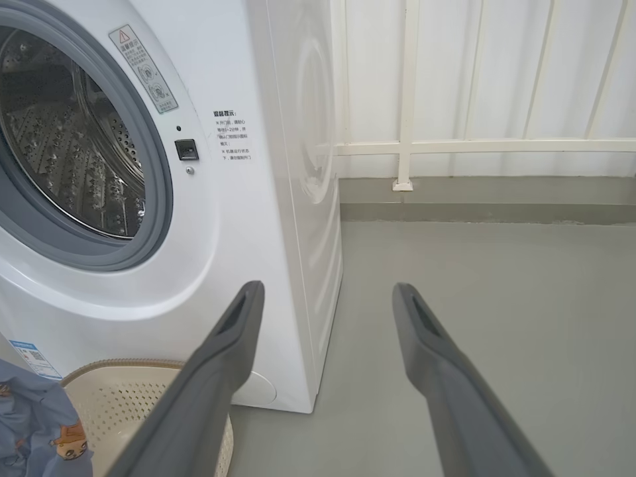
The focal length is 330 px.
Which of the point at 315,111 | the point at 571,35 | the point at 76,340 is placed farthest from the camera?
the point at 571,35

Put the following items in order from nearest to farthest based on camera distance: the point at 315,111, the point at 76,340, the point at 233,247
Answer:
1. the point at 233,247
2. the point at 315,111
3. the point at 76,340

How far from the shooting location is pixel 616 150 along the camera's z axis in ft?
2.999

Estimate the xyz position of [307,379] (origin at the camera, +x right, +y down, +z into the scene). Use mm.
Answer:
(-15, 202, 464)

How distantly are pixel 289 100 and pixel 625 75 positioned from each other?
1.074m

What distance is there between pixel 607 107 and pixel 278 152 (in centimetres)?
109.4

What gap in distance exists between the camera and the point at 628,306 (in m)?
0.634

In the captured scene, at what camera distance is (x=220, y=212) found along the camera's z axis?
339 millimetres

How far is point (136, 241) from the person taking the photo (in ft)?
1.302

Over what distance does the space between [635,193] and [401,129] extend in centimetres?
70.7

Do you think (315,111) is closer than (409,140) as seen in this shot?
Yes

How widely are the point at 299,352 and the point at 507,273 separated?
0.583 m

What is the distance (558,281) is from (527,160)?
493mm

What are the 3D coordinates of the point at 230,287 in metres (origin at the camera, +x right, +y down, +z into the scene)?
(-0.104, 0.060, 0.389)

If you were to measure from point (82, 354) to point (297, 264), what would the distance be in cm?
42.7

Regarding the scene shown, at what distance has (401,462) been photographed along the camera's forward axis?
0.449m

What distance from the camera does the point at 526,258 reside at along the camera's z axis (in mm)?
798

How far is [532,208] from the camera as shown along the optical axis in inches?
36.25

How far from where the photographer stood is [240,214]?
333mm

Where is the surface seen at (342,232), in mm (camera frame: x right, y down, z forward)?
(76, -16, 992)

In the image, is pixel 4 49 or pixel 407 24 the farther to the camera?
pixel 407 24

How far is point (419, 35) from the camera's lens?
878 millimetres

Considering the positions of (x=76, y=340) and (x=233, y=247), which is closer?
(x=233, y=247)
